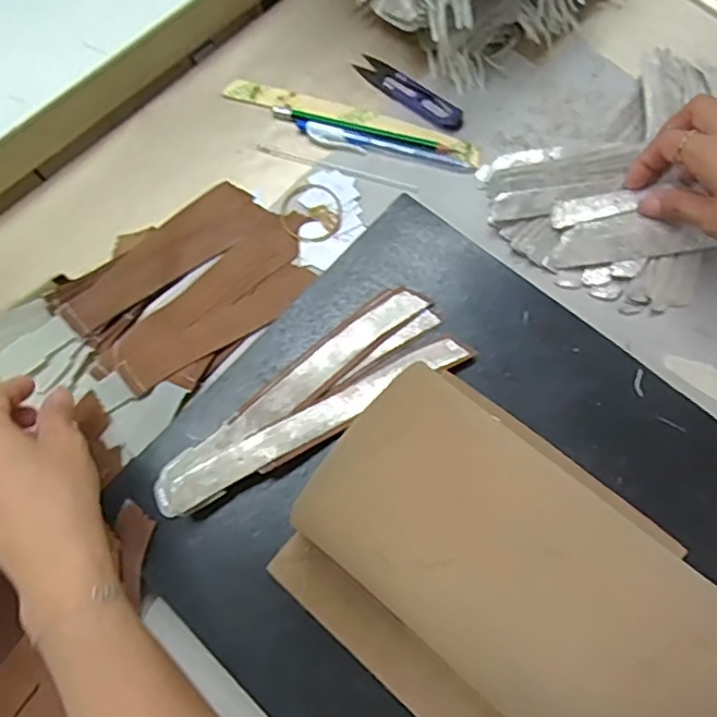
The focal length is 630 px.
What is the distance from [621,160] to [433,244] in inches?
5.90

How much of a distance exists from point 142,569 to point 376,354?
0.633ft

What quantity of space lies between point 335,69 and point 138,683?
445 mm

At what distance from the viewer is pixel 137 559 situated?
0.379m

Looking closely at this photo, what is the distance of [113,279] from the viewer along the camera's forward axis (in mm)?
436

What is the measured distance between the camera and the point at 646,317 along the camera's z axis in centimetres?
43.1

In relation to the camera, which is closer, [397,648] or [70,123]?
[397,648]

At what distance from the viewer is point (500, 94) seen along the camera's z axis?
19.14 inches

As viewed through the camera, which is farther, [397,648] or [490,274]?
[490,274]

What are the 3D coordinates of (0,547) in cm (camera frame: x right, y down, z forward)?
(-17.1, 9.0, 30.1)

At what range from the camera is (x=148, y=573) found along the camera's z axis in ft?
1.238

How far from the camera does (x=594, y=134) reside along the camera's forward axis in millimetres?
470

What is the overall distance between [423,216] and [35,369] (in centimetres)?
28.4

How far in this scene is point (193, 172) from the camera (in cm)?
48.1

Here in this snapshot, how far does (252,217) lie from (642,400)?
0.295 metres

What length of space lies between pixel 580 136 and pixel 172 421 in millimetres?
359

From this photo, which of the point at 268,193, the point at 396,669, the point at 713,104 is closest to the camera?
the point at 396,669

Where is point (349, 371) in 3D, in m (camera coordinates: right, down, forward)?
(-0.006, 0.008, 0.403)

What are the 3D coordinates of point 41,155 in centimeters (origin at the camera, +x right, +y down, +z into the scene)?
(-25.5, -16.4, 51.0)

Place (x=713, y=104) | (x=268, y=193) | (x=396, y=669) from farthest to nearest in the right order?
(x=268, y=193), (x=713, y=104), (x=396, y=669)

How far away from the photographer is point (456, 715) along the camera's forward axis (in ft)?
1.126

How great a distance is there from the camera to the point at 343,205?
18.21 inches

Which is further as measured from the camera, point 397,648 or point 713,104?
point 713,104
